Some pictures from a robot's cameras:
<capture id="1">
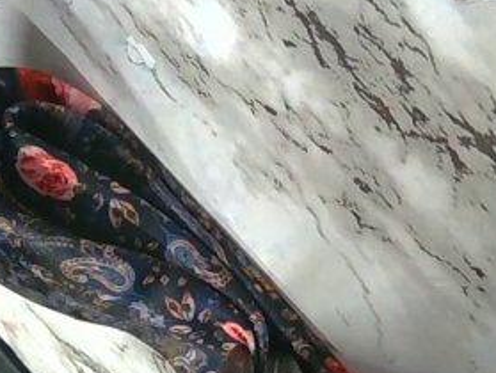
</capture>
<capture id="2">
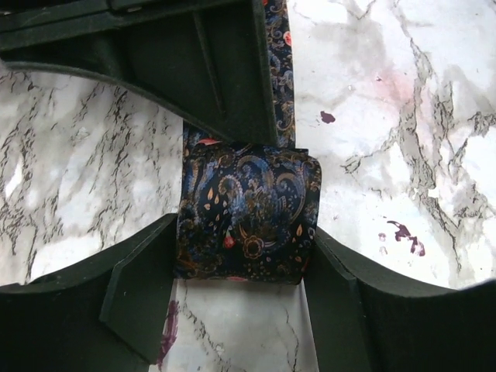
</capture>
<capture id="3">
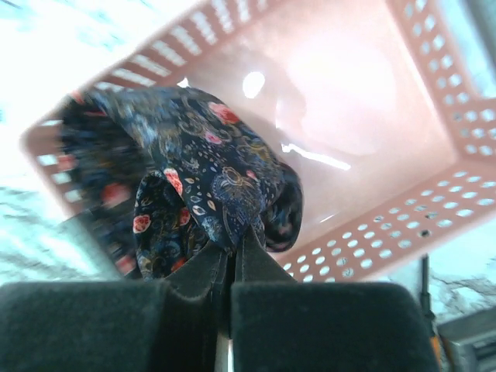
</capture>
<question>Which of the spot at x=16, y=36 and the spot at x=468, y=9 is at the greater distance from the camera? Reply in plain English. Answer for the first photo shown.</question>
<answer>That's the spot at x=16, y=36.</answer>
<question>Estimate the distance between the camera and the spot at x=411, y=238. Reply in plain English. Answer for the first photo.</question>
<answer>Maybe 0.107 m.</answer>
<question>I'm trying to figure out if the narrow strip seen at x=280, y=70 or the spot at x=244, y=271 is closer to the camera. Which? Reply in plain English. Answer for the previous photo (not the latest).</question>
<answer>The spot at x=244, y=271 is the nearer one.</answer>
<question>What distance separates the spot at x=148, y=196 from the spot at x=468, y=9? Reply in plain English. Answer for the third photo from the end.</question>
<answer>Somewhere around 0.080 m.</answer>
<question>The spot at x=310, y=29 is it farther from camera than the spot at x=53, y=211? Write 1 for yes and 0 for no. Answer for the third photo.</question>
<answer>0</answer>
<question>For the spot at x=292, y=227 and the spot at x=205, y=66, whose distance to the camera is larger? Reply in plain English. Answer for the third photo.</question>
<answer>It would be the spot at x=205, y=66.</answer>
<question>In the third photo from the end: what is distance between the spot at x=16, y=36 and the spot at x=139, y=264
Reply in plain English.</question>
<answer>About 0.059 m.</answer>
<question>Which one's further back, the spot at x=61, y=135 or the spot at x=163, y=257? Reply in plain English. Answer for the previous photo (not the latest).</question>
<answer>I'd go with the spot at x=61, y=135.</answer>
